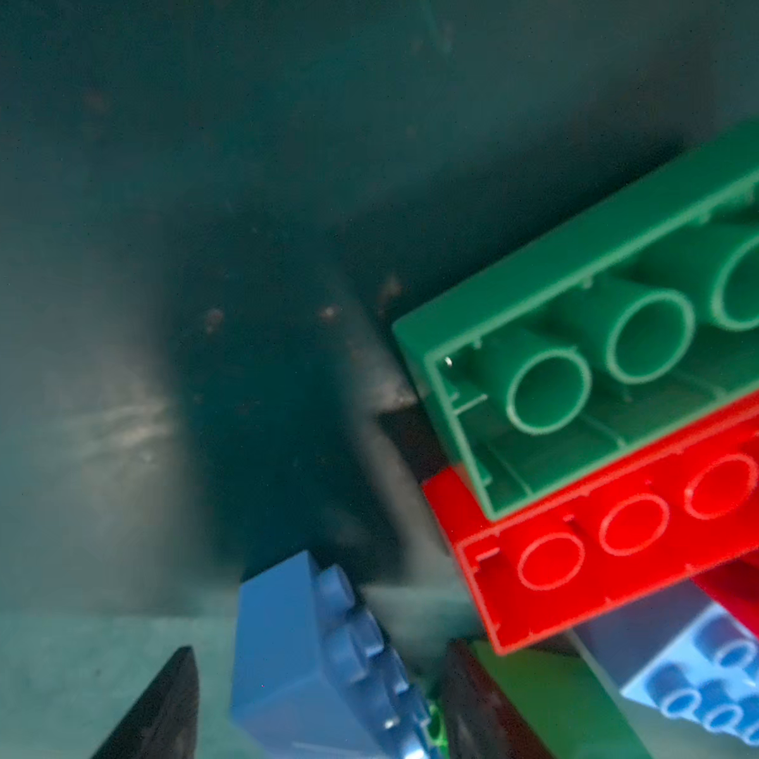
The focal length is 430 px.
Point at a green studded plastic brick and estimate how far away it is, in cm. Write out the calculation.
Position in the image: (715, 277)
Opposite edges: (630, 185), (736, 397)
Apparent size = sqrt((736 - 630)^2 + (397 - 185)^2) = 237 px
True size ≈ 3.5 cm
Distance = focal length * true size / apparent size = 430 * 3.5 / 237 = 6.4 cm
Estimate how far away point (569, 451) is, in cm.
7.1
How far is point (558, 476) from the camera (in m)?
0.07
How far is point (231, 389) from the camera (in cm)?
8.4
